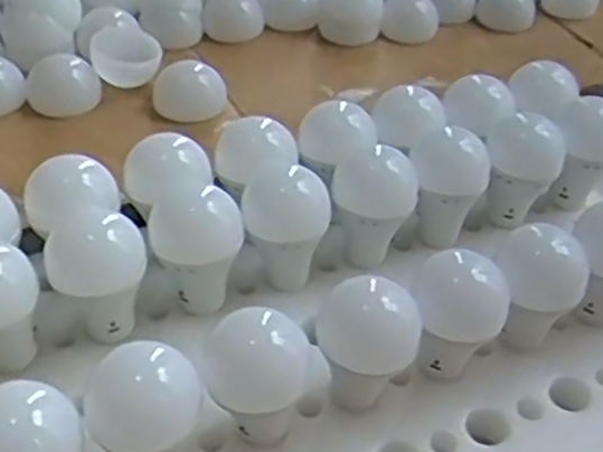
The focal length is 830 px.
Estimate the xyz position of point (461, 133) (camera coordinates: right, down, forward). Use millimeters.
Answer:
(128, -74, 657)

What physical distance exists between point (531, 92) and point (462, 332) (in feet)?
0.933

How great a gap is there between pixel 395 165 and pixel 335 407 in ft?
0.617

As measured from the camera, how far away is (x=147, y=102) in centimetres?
78.0

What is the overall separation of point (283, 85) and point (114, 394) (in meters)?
0.444

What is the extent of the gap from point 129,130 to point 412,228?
271mm

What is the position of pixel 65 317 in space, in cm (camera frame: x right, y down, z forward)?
(-16.8, 6.5, 59.5)

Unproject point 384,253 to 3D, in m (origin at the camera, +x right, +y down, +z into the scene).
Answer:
(0.068, 0.023, 0.679)

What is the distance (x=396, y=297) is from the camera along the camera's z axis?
0.526m

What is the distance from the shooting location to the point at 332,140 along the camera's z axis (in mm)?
674

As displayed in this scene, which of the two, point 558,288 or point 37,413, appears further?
point 558,288

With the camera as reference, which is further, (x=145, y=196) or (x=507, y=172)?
(x=507, y=172)

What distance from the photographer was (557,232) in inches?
22.36

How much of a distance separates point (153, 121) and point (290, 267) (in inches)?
8.41

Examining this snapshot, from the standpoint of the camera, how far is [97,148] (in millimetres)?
750

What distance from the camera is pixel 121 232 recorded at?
56.3 centimetres

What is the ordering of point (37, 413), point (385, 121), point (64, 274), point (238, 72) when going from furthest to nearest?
point (238, 72), point (385, 121), point (64, 274), point (37, 413)

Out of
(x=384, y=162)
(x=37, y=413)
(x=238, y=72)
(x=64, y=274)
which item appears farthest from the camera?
(x=238, y=72)

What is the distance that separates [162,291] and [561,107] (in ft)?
1.241

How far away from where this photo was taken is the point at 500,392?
587 mm

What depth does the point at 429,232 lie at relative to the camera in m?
0.690

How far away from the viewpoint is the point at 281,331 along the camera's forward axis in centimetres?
50.0

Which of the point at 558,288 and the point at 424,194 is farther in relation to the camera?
the point at 424,194
